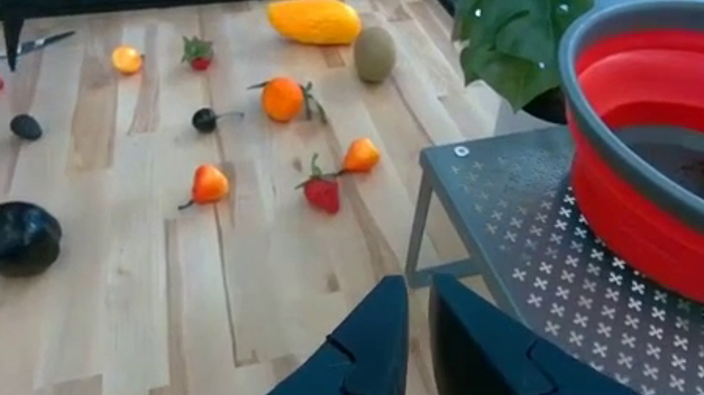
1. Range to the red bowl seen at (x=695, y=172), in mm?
300 mm.
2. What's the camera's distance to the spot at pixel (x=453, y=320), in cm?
8.2 cm.
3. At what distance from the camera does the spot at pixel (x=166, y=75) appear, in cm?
61.0 cm.
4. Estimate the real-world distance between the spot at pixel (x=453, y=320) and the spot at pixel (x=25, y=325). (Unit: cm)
39.8 cm.
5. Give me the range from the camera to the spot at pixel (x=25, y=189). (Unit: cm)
47.5 cm.
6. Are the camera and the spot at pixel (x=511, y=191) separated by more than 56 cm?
Nope.
